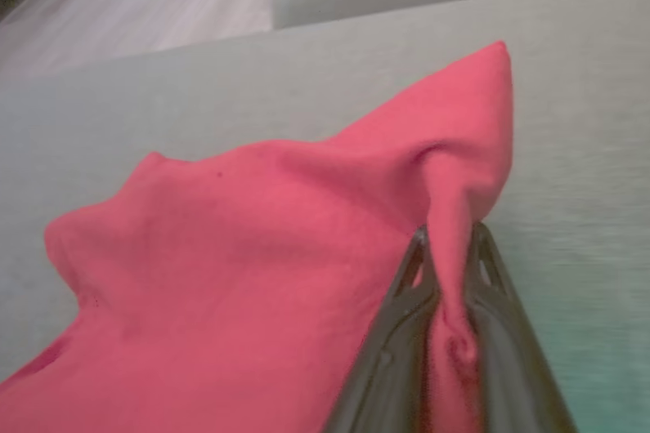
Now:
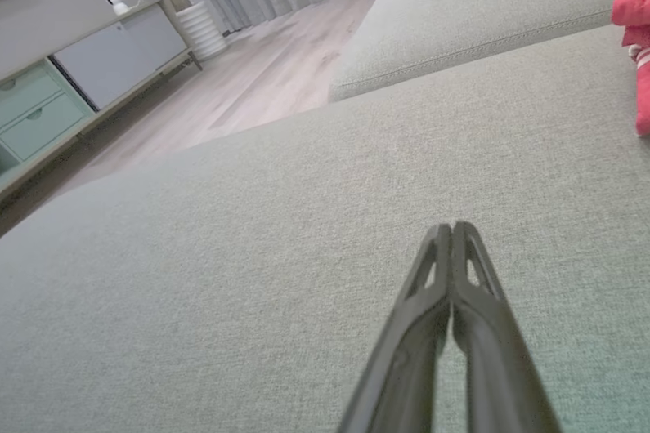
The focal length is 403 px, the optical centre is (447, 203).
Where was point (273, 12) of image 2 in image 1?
out of view
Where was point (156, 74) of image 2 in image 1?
out of view
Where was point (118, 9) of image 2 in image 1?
out of view
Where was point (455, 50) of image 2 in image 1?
out of view
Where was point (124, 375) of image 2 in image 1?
out of view
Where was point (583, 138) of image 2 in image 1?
[643, 275]
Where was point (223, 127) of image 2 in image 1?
out of view
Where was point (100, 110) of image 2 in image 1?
out of view
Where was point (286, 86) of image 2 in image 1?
out of view
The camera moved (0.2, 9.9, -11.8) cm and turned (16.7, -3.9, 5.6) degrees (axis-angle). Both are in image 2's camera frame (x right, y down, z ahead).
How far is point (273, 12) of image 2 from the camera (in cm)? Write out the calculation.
Match in image 1: out of view, so can't triangulate
Depth by eye ≈ 354.0 cm
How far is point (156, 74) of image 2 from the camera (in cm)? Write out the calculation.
Match in image 1: out of view, so can't triangulate
Depth by eye ≈ 238.2 cm
